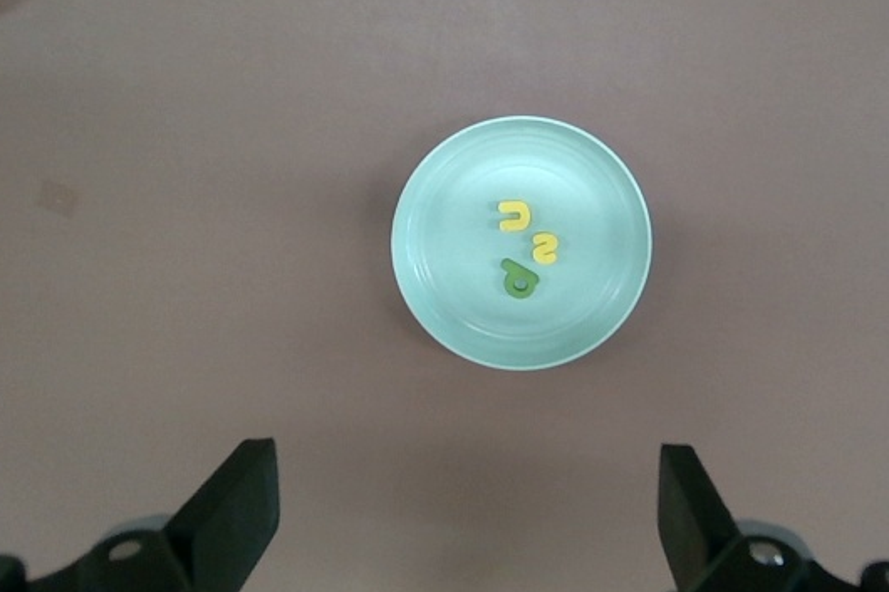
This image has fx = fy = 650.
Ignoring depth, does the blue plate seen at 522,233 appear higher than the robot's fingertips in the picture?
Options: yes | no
yes
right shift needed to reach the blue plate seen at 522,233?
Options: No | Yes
Yes
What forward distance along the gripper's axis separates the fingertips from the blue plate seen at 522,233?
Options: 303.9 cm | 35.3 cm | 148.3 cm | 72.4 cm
35.3 cm
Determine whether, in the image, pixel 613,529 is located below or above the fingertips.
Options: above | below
below
